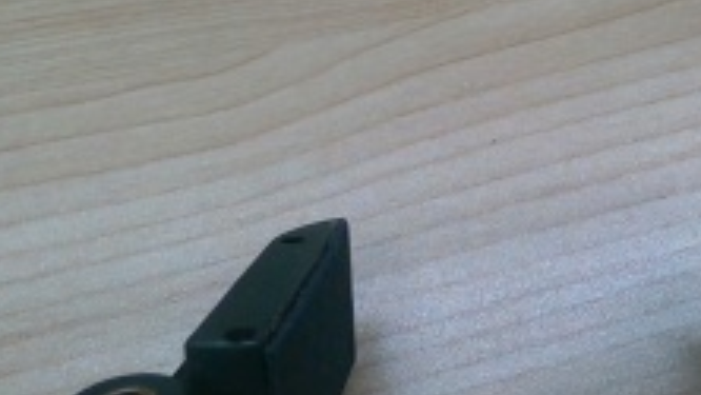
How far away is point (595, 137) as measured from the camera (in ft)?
0.41

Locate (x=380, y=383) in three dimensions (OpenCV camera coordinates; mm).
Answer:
(5, 29, 107)

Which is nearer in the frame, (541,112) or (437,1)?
(541,112)

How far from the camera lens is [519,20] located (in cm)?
14.4

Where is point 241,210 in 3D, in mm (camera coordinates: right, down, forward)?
(-19, 2, 128)

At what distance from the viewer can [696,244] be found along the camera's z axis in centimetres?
11.0

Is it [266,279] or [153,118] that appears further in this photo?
[153,118]

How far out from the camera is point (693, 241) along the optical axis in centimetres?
11.1

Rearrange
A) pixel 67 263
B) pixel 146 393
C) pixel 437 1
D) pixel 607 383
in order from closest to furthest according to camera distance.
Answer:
pixel 146 393
pixel 607 383
pixel 67 263
pixel 437 1

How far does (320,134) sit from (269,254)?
0.170 feet

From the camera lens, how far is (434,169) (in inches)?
4.99

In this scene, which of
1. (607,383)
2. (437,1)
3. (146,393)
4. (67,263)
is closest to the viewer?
(146,393)

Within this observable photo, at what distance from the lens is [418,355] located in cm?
10.8

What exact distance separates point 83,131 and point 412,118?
0.06 m

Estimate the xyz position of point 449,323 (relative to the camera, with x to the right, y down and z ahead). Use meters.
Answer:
(0.016, 0.021, 0.110)

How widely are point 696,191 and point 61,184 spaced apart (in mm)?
116

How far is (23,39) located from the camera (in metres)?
0.16

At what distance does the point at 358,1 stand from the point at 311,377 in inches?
3.88

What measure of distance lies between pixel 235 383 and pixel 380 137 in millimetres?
73

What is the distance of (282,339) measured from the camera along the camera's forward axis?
6.9 centimetres

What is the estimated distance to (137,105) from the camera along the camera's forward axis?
145 millimetres

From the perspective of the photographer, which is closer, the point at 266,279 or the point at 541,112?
the point at 266,279
